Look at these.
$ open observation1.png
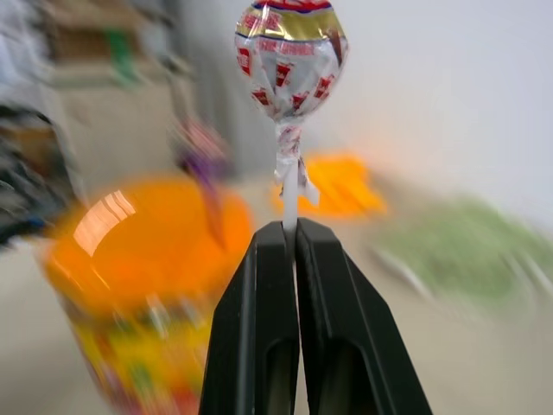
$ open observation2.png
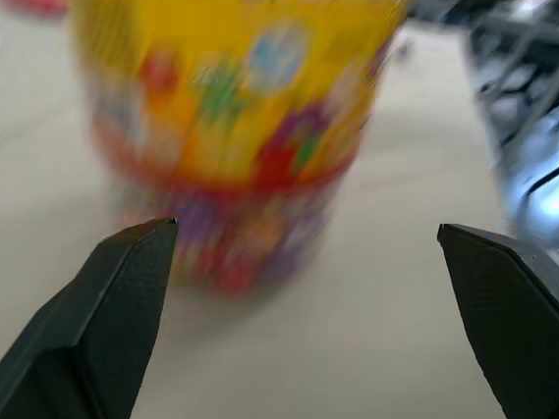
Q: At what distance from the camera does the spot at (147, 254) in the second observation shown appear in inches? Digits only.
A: 3.1
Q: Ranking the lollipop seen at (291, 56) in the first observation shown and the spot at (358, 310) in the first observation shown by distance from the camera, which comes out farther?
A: lollipop seen at (291, 56) in the first observation shown
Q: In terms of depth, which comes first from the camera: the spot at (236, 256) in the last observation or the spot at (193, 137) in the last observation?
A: spot at (193, 137) in the last observation
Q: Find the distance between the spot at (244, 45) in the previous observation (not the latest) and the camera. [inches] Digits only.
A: 4.0
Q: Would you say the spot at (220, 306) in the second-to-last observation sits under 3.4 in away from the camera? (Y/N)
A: Y
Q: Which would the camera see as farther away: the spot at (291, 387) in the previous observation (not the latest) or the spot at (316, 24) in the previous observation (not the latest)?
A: spot at (316, 24) in the previous observation (not the latest)
